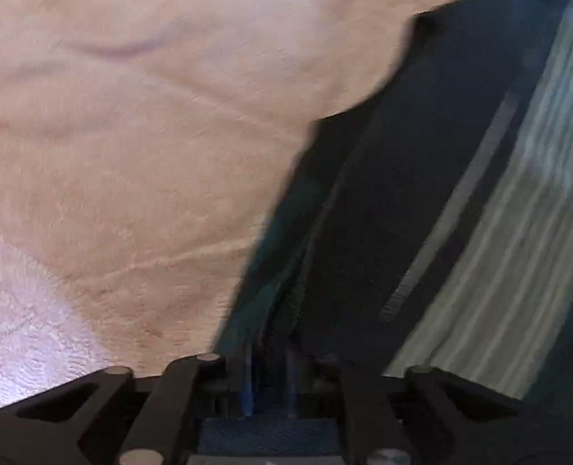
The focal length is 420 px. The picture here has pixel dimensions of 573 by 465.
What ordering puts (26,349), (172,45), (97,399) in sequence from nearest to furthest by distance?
(97,399) → (26,349) → (172,45)

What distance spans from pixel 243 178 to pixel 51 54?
0.591 feet

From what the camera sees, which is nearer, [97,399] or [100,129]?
[97,399]

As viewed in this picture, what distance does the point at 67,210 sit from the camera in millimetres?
225

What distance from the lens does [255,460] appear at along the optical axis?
59 mm

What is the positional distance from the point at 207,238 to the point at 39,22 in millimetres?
235

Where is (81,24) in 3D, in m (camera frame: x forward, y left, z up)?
(0.267, 0.152, 0.159)

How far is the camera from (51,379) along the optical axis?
195 mm

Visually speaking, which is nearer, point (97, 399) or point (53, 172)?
point (97, 399)

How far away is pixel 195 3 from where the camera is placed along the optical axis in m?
0.274

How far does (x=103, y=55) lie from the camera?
10.15 inches

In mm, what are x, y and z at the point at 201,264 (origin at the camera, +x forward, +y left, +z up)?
(219, 44, -17)

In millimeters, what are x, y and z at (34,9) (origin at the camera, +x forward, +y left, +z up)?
(273, 206, 188)

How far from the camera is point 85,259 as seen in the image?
217mm

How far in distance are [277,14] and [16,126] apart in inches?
7.74

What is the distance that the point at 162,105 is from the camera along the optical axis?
9.73 inches

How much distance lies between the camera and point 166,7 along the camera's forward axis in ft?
0.893

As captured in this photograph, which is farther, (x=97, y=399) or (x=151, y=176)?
(x=151, y=176)

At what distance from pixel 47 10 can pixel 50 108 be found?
10.9 cm

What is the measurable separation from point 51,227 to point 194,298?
97 millimetres

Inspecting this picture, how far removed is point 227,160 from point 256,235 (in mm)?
48

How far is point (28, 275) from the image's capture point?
8.35 inches

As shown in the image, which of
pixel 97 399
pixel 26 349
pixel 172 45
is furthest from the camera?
pixel 172 45
